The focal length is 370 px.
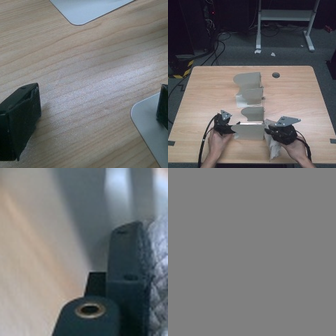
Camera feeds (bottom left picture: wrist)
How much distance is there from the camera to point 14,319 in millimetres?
210

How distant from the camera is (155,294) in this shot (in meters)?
0.092

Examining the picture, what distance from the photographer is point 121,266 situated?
0.085 metres

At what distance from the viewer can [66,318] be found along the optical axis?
0.071m

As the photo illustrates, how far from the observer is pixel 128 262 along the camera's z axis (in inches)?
3.38

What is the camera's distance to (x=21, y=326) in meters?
0.207

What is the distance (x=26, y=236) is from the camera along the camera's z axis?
0.242m

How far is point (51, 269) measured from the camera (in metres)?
0.224
